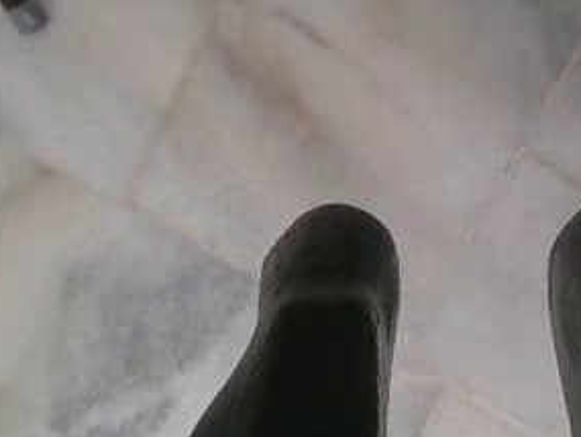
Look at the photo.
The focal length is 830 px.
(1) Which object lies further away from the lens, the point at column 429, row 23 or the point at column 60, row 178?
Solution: point at column 60, row 178
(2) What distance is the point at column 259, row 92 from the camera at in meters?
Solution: 0.608
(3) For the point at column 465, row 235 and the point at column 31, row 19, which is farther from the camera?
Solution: point at column 31, row 19
